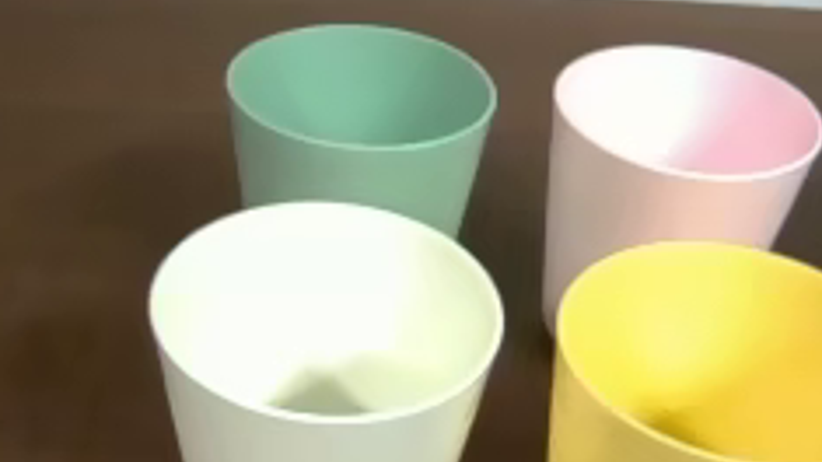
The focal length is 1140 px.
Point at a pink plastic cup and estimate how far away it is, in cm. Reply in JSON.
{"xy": [687, 131], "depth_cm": 36.0}
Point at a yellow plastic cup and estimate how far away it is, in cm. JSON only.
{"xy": [739, 376], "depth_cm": 28.7}
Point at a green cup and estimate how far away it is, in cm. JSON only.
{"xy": [358, 99], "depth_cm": 36.6}
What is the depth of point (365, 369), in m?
0.303
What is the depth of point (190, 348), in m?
0.269
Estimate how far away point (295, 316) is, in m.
0.295
